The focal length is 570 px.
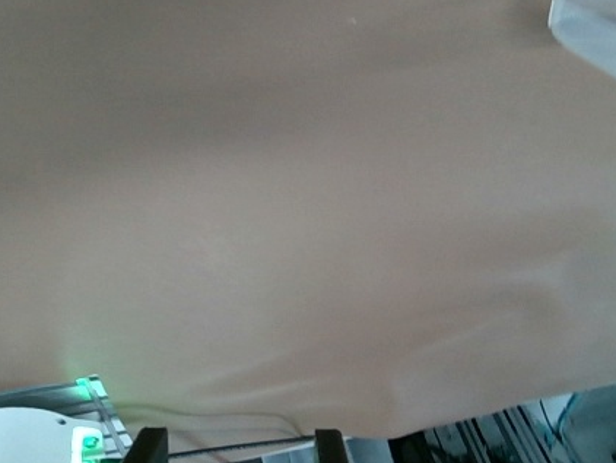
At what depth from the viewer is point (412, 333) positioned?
2.176 feet

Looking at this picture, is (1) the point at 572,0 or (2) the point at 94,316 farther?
(2) the point at 94,316

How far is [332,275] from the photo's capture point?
557 millimetres

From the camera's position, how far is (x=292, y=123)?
1.390 ft

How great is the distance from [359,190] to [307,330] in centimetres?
19.3

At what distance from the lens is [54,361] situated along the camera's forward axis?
54.9 cm

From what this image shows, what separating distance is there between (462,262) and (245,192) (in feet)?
0.835

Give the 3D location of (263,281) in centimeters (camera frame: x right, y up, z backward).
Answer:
(-4.3, -4.7, -53.8)

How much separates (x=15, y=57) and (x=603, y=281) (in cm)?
64.8

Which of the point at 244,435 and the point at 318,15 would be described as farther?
the point at 244,435

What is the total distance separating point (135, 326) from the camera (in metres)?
0.541

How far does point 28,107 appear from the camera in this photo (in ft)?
1.194

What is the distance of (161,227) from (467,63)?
269 mm

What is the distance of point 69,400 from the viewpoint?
0.600 meters

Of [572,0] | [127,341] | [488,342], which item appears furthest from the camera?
[488,342]

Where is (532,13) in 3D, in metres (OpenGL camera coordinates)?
(0.157, 0.153, -0.409)

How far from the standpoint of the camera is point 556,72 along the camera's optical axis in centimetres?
45.1

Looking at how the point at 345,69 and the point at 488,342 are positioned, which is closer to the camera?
the point at 345,69

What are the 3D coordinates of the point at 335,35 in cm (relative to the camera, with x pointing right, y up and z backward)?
(1.8, 13.1, -38.4)

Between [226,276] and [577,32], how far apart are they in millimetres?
337

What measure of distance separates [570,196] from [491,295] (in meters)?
0.146

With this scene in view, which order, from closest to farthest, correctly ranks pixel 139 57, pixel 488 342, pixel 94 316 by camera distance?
pixel 139 57
pixel 94 316
pixel 488 342

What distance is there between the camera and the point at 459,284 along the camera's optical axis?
0.616m
